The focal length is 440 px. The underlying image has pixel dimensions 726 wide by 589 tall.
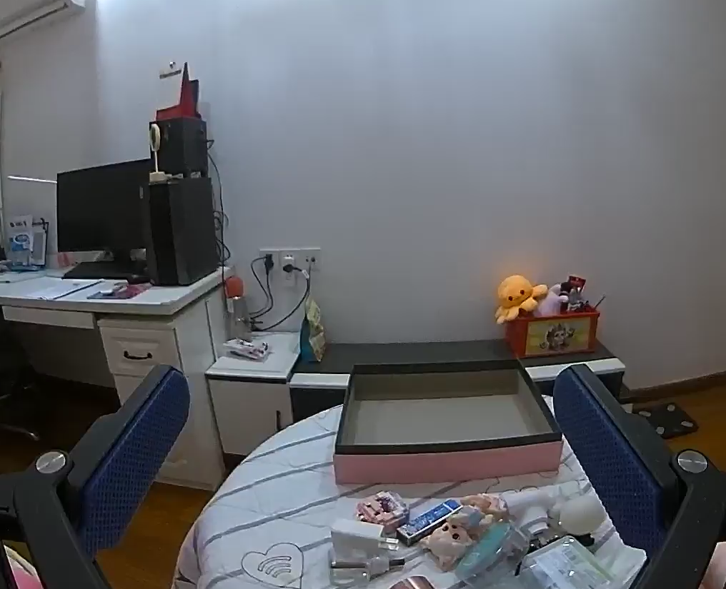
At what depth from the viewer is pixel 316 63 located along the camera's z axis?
1.469 m

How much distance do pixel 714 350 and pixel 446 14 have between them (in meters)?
1.950

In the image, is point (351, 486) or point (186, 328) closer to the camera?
point (351, 486)

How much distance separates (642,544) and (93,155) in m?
2.119

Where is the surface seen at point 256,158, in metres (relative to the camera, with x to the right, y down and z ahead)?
(-0.405, -0.510, 1.573)

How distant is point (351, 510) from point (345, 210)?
1.278 meters

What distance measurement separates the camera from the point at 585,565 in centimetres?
29.2

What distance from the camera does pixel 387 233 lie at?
160.3 cm

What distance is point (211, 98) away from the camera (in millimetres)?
1531

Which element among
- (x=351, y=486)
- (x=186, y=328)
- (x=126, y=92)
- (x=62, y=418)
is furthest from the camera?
(x=62, y=418)

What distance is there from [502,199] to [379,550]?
4.598ft

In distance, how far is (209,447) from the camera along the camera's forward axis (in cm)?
138.7

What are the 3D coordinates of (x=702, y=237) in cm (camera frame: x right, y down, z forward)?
(147.8, -19.9, 148.8)

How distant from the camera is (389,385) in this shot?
688 millimetres

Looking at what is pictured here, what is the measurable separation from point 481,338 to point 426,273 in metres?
0.345

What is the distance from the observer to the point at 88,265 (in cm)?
161.5

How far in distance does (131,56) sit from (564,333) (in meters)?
2.083

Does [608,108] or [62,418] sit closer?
[608,108]

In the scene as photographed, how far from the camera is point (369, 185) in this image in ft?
5.131

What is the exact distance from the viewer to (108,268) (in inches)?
61.58

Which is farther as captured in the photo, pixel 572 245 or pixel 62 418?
pixel 62 418

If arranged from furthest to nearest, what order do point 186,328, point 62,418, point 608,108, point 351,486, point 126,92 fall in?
point 62,418 → point 126,92 → point 608,108 → point 186,328 → point 351,486

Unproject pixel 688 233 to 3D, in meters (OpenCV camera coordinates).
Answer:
(1.392, -0.214, 1.491)
